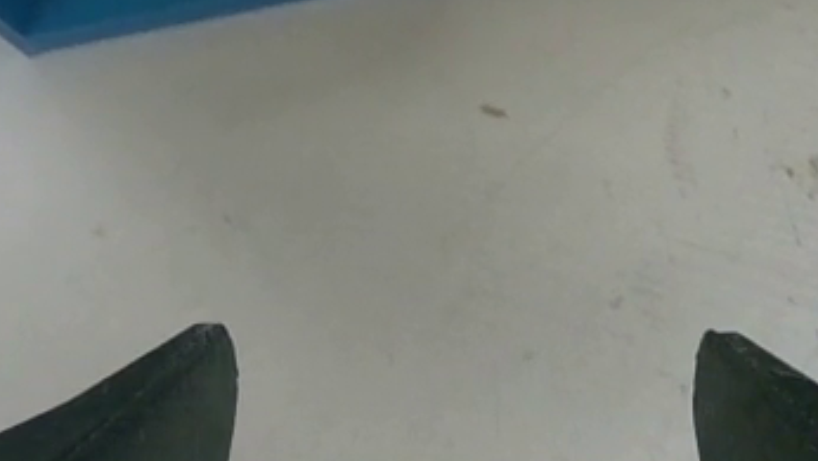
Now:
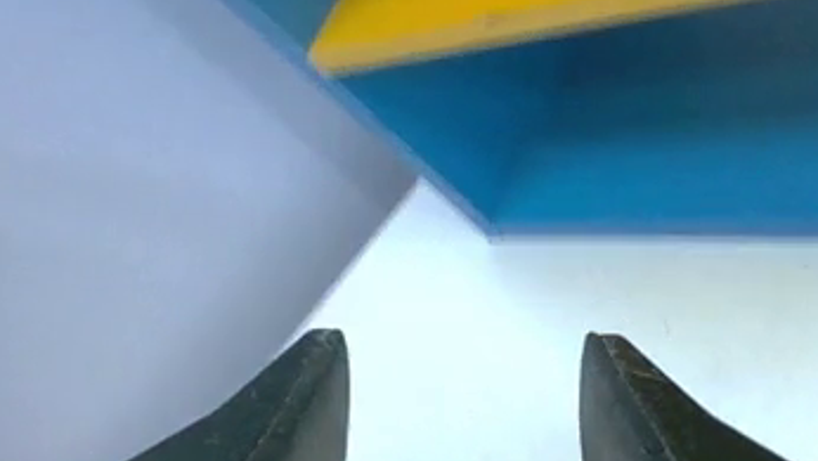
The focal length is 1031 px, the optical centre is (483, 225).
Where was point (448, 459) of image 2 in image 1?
[9, 241]
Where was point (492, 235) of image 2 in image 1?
[31, 50]
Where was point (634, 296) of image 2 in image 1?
[163, 71]
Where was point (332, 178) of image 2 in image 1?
out of view
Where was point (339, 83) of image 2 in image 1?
out of view
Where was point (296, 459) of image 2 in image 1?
on the gripper
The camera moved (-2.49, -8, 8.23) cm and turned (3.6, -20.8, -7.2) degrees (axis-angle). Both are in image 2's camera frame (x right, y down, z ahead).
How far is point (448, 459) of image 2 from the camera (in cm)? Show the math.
Same point in image 1: (9, 241)
Lens distortion: small
Corrected for the turn = (9, 241) rotated by (-3.6, 20.8, 7.2) degrees = (409, 270)
Disparity in y = 270 - 459 = -189 px
Pixels from centre = 270 - 225 = 45 px
Depth = (focal length · move down - pixels from centre · move ahead) / disparity = (1031 · (-8) - 45 · 8.23) / (-189) = (-8248 - 370.35) / (-189) = -8618.35 / (-189) = 45.6 cm
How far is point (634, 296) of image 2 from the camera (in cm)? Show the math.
Same point in image 1: (163, 71)
Lens distortion: small
Corrected for the turn = (163, 71) rotated by (-3.6, 20.8, 7.2) degrees = (564, 128)
Disparity in y = 128 - 296 = -168 px
Pixels from centre = 128 - 225 = -97 px
Depth = (focal length · move down - pixels from centre · move ahead) / disparity = (1031 · (-8) - (-97) · 8.23) / (-168) = (-8248 - (-798.31)) / (-168) = -7449.69 / (-168) = 44.3 cm
